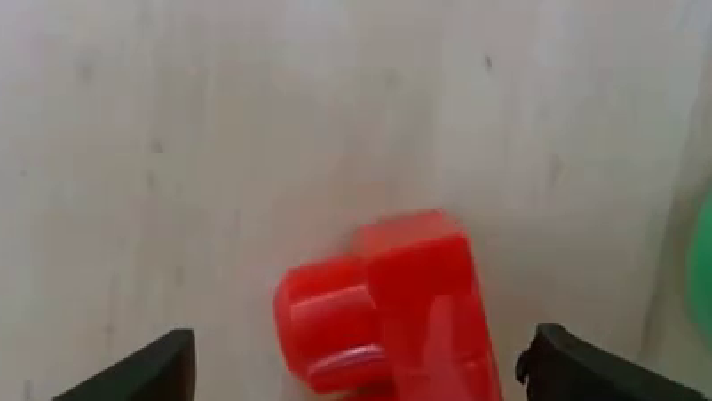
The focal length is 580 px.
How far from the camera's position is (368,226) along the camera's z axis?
129mm

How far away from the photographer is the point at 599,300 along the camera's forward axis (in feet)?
0.468

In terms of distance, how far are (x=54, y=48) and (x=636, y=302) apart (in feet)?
0.475

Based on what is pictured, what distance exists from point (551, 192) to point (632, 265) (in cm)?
2.8

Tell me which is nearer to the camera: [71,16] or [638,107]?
[71,16]

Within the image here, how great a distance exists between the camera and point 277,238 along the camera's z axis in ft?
0.418

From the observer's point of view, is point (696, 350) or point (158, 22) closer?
point (158, 22)

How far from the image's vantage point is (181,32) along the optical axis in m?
0.120

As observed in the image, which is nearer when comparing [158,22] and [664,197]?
[158,22]

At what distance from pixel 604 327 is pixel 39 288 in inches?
5.22

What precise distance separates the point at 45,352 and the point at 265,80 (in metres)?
0.078

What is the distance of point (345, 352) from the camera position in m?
0.108

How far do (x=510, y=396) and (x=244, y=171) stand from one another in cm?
8.4

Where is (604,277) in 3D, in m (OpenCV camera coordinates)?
(0.059, 0.019, 0.142)

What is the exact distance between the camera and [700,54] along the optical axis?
14.0 centimetres

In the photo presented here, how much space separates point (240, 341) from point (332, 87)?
0.198 feet

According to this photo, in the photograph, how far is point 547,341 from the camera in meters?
0.098

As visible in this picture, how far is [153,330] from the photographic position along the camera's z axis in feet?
0.409

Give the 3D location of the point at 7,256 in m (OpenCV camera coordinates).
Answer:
(-0.075, 0.012, 0.118)

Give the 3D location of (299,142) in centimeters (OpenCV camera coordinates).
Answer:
(-1.3, -1.2, 12.6)

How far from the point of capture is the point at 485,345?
103 millimetres
